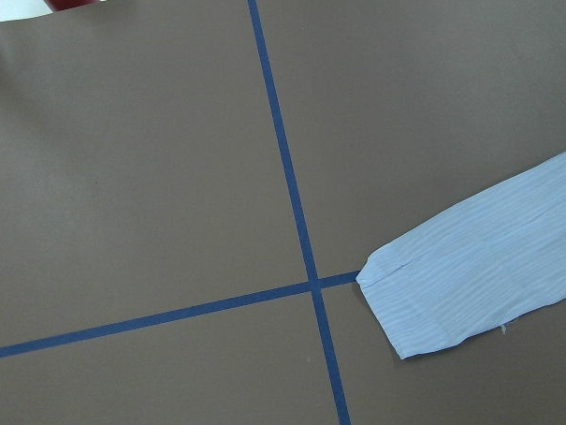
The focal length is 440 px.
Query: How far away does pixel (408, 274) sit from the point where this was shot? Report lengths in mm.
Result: I'd estimate 428 millimeters.
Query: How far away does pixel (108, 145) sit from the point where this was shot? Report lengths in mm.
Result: I'd estimate 492 millimeters.
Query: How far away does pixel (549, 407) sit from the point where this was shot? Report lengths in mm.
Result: I'd estimate 391 millimeters.
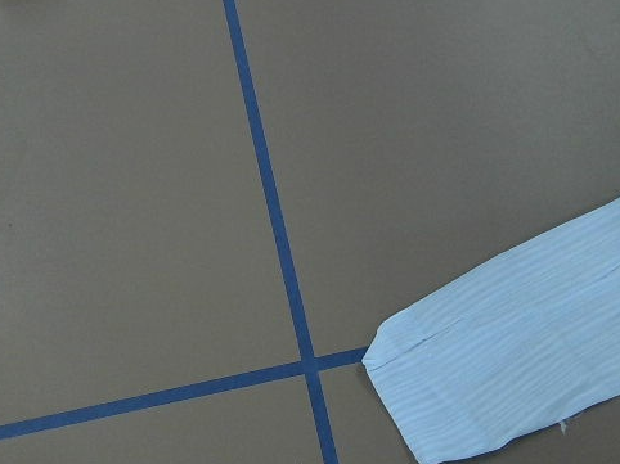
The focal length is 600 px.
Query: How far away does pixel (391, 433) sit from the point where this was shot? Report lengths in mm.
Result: I'd estimate 418 millimeters.
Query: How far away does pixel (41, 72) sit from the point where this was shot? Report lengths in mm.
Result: I'd estimate 511 millimeters.
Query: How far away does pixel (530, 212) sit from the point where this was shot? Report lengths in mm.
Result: I'd estimate 469 millimeters.
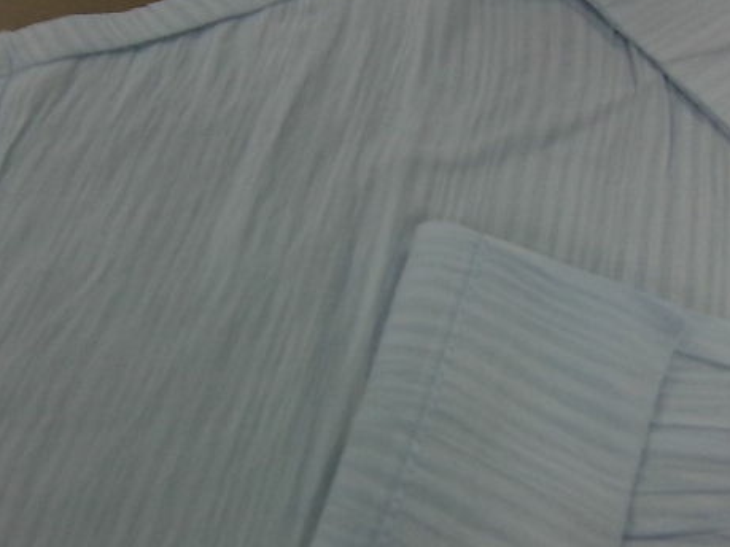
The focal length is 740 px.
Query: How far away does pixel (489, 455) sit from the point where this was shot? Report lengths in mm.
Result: I'd estimate 163 millimeters.
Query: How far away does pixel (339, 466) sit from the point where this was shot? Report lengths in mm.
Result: I'd estimate 165 millimeters.
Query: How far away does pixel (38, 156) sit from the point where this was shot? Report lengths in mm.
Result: I'd estimate 206 millimeters.
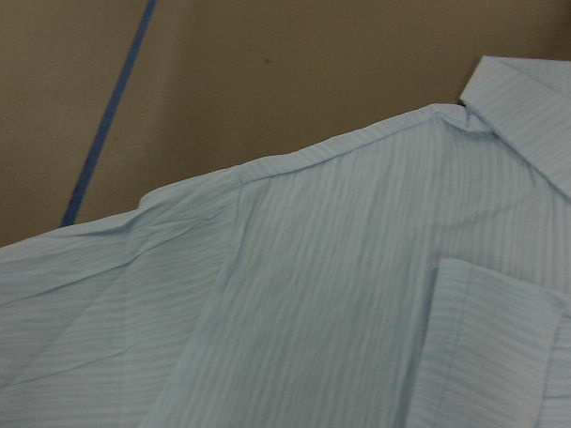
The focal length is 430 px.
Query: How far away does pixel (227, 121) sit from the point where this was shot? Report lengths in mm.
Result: I'd estimate 317 millimeters.
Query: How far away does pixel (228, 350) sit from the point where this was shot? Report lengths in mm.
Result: I'd estimate 251 millimeters.
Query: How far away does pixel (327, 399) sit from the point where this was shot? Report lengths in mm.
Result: I'd estimate 231 millimeters.
